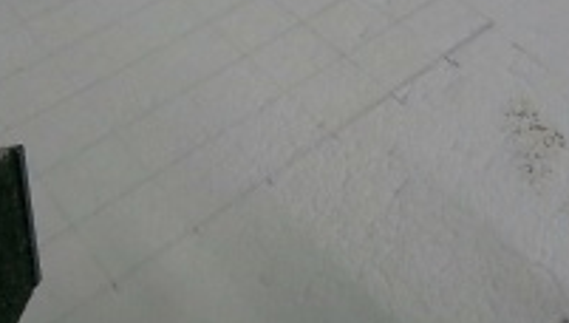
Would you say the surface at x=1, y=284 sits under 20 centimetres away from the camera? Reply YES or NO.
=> YES
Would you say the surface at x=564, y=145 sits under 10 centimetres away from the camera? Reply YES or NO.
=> NO
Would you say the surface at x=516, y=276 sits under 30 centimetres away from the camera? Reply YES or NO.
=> YES
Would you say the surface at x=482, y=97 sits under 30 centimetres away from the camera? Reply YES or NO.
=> YES
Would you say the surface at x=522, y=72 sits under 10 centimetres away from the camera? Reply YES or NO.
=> NO
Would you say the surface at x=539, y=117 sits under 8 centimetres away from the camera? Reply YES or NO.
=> NO
